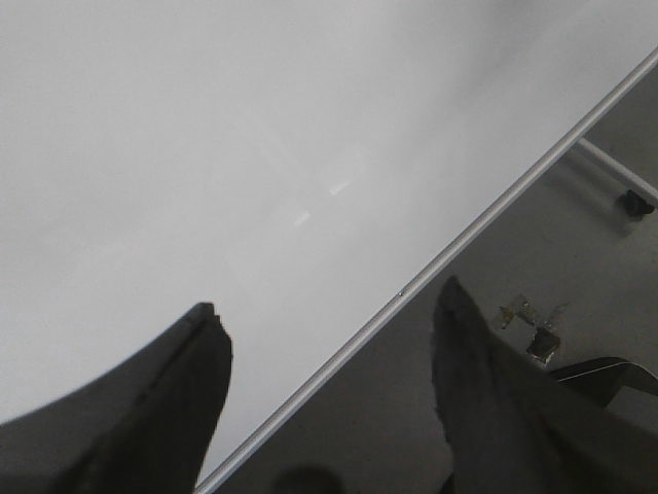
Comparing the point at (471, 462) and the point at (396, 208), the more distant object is the point at (396, 208).
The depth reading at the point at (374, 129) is 387mm.
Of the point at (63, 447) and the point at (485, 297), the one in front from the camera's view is the point at (63, 447).
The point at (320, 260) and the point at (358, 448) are 794mm apart.
